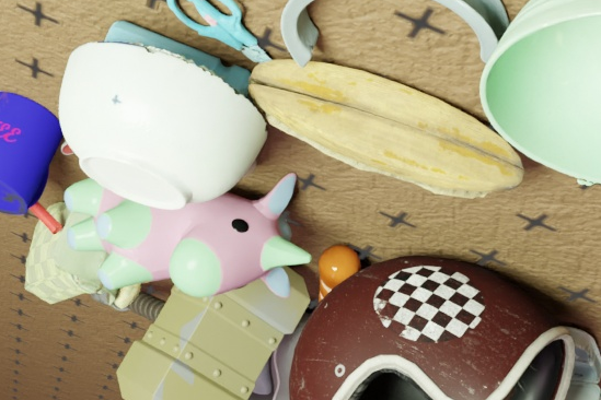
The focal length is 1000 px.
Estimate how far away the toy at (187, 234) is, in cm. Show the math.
Opposite edges: (69, 247), (288, 241)
True size ≈ 19.5 cm
Size in the image = √((288 − 69)² + (247 − 241)²) = 219 px
Depth = focal length × true size ÷ size in the image = 1000 × 19.5 ÷ 219 = 89.0 cm
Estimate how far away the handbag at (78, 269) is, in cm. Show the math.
Opposite edges: (24, 287), (140, 287)
True size ≈ 12.0 cm
Size in the image = 140 − 24 = 116 px
Depth = focal length × true size ÷ size in the image = 1000 × 12.0 ÷ 116 = 103.4 cm
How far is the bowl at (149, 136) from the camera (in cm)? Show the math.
Opposite edges: (60, 125), (266, 125)
True size ≈ 14.7 cm
Size in the image = 266 − 60 = 206 px
Depth = focal length × true size ÷ size in the image = 1000 × 14.7 ÷ 206 = 71.4 cm
